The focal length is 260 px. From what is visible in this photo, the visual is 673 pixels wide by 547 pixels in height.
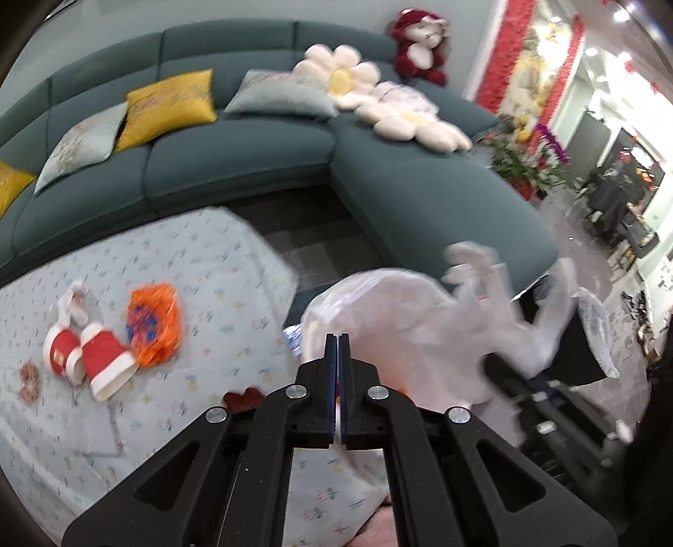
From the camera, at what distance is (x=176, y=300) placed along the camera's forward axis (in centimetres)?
30.8

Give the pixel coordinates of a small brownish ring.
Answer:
(29,376)

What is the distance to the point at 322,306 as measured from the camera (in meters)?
0.33

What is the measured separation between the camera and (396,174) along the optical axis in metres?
0.73

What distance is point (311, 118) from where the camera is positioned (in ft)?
3.05

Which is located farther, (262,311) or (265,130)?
(265,130)

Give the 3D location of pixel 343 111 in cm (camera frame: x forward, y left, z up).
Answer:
(106.7, -2.7, 77.4)

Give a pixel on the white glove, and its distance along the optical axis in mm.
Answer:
(497,319), 131 mm

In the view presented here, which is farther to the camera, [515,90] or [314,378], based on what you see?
[515,90]

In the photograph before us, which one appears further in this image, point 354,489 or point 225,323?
point 225,323

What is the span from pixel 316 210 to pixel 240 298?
2.971 ft

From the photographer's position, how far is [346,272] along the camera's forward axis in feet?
3.26

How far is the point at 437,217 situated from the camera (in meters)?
0.63

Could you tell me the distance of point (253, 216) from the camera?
1100 mm

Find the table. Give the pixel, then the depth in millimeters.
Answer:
[147,261], 354 millimeters

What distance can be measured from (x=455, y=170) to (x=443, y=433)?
0.93m

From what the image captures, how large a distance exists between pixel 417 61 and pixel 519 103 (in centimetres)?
102.1

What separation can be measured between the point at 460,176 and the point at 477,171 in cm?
17.0

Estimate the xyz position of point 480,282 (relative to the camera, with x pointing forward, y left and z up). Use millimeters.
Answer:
(135, -83, -5)

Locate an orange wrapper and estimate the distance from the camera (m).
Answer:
[154, 323], 0.283 m

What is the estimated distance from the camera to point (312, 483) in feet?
0.71
